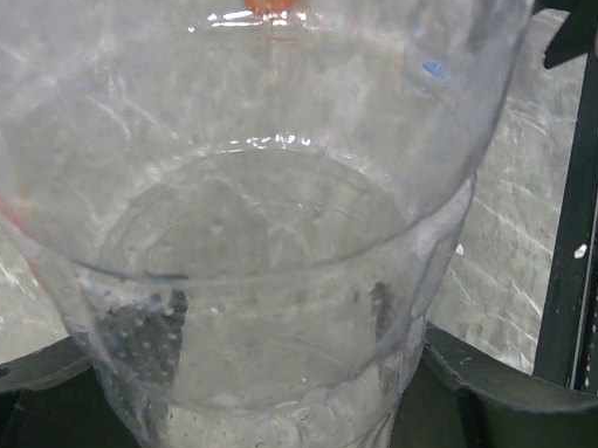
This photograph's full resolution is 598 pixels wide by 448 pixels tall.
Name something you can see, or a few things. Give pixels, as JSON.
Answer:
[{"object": "clear bottle", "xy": [277, 228]}]

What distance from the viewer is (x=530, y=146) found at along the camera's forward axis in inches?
16.09

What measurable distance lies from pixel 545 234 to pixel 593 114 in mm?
142

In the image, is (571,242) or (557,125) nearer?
(571,242)

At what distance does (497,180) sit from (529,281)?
91 mm

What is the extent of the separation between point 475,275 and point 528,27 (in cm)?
28.0

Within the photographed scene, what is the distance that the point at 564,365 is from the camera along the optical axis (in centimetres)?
33.0

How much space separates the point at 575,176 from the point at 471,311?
0.162 metres

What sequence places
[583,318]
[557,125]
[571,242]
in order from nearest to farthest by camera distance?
[583,318] < [571,242] < [557,125]

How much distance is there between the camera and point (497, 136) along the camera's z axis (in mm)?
414

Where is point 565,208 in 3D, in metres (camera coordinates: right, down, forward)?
(0.225, -0.013, 0.384)

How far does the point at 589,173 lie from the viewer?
398 millimetres

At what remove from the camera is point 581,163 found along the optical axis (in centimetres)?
40.3

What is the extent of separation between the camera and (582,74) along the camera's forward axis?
44.2cm

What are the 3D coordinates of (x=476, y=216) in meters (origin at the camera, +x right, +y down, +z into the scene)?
(0.148, -0.006, 0.380)

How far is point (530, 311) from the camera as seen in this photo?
1.131 ft

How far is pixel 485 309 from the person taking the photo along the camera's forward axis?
0.347 metres

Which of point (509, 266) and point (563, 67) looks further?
point (563, 67)
